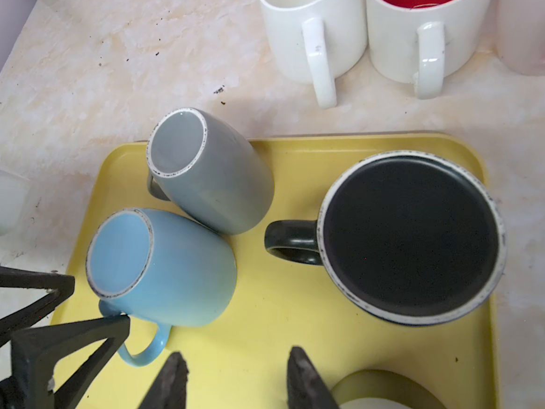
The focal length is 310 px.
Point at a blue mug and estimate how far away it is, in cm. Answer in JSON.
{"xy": [161, 271], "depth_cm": 20.6}
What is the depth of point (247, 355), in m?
0.255
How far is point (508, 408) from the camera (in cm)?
18.5
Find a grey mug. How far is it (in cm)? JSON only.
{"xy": [211, 173], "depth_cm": 22.2}
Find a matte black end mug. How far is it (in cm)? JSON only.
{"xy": [404, 238], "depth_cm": 15.3}
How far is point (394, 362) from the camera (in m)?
0.214
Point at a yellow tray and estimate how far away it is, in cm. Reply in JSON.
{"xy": [289, 308], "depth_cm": 25.4}
